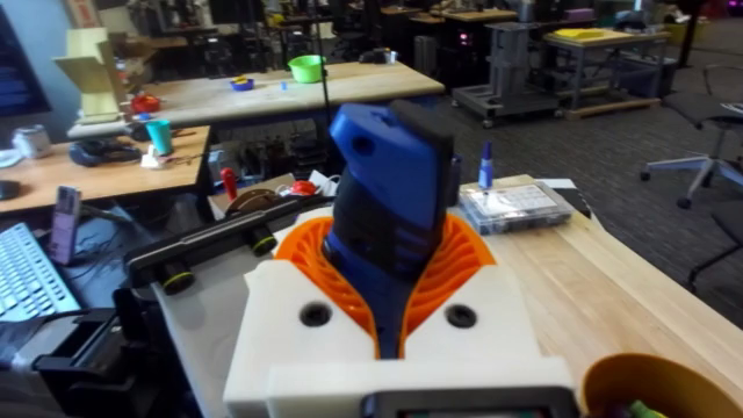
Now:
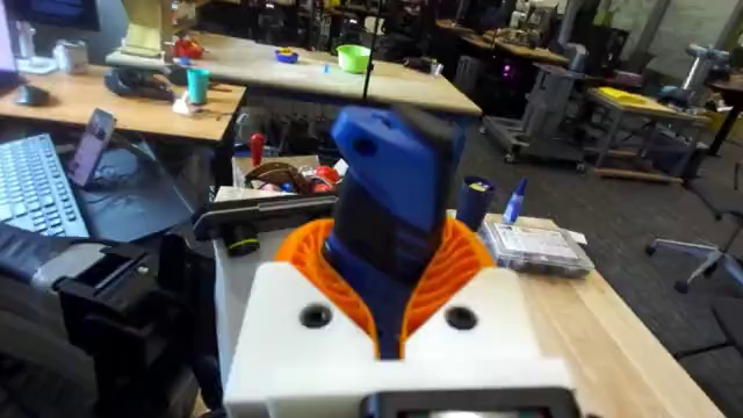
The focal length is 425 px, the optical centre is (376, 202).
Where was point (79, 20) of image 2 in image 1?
[29, 105]
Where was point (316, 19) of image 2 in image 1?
[265, 39]
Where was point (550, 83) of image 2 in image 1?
[507, 39]
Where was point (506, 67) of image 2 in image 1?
[462, 36]
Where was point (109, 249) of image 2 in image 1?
[82, 318]
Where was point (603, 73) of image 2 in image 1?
[555, 17]
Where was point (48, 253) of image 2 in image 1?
[23, 337]
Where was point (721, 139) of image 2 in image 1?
[687, 49]
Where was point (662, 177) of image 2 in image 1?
[639, 101]
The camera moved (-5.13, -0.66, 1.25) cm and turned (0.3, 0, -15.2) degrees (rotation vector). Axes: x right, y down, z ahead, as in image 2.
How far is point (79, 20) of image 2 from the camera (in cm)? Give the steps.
In image 1: (29, 105)
Lens distortion: small
Corrected for the turn = (29, 105) rotated by (-0.3, 0, 15.2) degrees = (67, 20)
Parallax in x = 67 - 79 = -12 px
Pixels from centre = 67 - 376 = -309 px
Depth = (focal length · move right - pixels from centre · move ahead) / parallax = (425 · (-5.13) - (-309) · 1.25) / (-12) = (-2180.25 - (-386.25)) / (-12) = -1794 / (-12) = 149.5 cm
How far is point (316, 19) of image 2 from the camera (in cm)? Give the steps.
In image 1: (265, 39)
Lens distortion: small
Corrected for the turn = (265, 39) rotated by (-0.3, 0, 15.2) degrees = (311, 18)
Parallax in x = 311 - 316 = -5 px, too small to triangulate
Estimated depth ≈ 375.1 cm
